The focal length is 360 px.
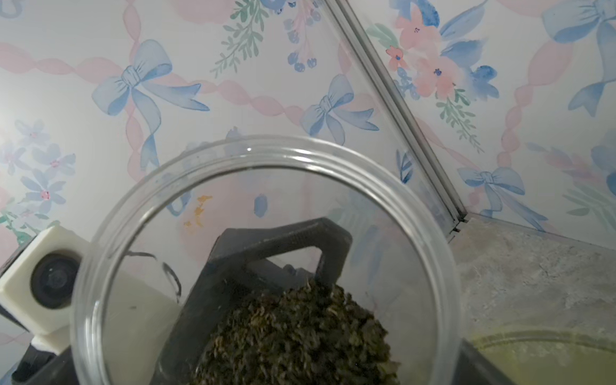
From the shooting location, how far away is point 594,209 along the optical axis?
62.0cm

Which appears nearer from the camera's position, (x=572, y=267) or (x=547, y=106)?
(x=547, y=106)

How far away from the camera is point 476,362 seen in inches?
3.51

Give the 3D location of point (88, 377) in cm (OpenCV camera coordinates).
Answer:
(-5.4, 4.2, 8.7)

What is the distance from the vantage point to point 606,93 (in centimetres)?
48.5

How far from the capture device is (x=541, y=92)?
54.7cm

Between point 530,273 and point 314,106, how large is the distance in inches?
18.96

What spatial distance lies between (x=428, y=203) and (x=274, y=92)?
0.457 metres

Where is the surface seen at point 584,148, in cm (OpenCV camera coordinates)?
(40.1, -6.3, 56.1)

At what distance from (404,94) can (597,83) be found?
0.337 meters

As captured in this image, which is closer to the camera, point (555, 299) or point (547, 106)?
point (547, 106)

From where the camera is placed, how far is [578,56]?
47.6cm

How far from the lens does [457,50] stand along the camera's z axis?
1.962 ft

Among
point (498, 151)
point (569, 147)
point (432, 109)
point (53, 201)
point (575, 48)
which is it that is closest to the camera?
point (575, 48)

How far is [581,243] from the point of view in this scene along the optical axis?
26.44 inches

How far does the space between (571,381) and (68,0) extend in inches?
28.19

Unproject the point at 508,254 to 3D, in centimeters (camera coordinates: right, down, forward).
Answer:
(37.7, 10.6, 73.7)

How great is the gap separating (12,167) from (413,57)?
70.3 cm

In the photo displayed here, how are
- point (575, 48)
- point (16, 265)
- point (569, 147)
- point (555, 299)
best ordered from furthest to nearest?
point (555, 299) → point (569, 147) → point (575, 48) → point (16, 265)

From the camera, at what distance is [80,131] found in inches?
21.10

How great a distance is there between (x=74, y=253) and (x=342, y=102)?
667 millimetres

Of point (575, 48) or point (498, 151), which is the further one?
point (498, 151)

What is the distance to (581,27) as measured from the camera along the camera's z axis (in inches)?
17.73
